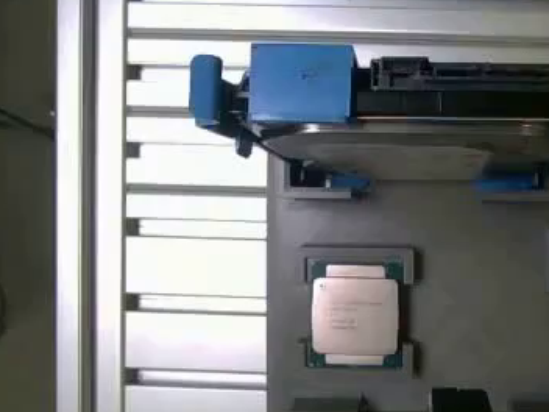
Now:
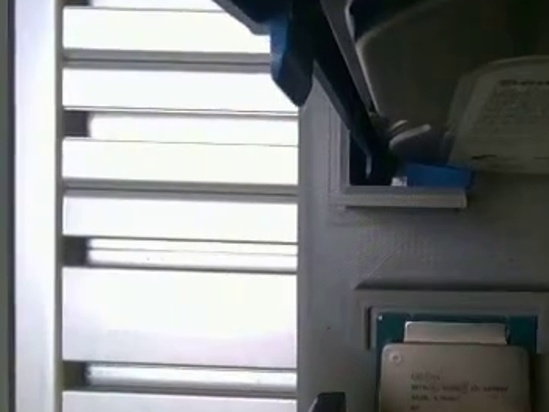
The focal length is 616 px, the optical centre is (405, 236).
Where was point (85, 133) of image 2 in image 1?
[139, 156]
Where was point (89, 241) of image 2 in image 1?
[141, 221]
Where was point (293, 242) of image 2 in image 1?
[264, 221]
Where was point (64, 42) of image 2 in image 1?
[127, 102]
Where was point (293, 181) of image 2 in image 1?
[264, 184]
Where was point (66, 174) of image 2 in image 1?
[128, 180]
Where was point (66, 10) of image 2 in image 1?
[128, 82]
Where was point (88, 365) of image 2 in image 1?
[140, 296]
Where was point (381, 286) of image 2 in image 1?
[313, 245]
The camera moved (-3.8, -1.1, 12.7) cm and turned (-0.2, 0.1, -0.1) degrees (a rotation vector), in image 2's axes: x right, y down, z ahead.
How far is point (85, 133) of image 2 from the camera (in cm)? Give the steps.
Match in image 1: (139, 156)
Lens distortion: small
Without the rotation = (139, 156) rotated by (0.2, -0.1, 0.1) degrees = (138, 153)
Disparity in x = 138 - 85 = 53 px
Pixels from centre = 138 - 405 = -267 px
Depth = (focal length * move right - pixels from centre * move ahead) / disparity = (616 * (-3.8) - (-267) * 12.7) / 53 = (-2340.8 - (-3390.9)) / 53 = 1050.1 / 53 = 19.8 cm
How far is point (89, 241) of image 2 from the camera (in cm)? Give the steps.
Match in image 1: (141, 221)
Lens distortion: small
Without the rotation = (141, 221) rotated by (0.2, -0.1, 0.1) degrees = (140, 218)
Disparity in x = 140 - 89 = 51 px
Pixels from centre = 140 - 405 = -265 px
Depth = (focal length * move right - pixels from centre * move ahead) / disparity = (616 * (-3.8) - (-265) * 12.7) / 51 = (-2340.8 - (-3365.5)) / 51 = 1024.7 / 51 = 20.1 cm
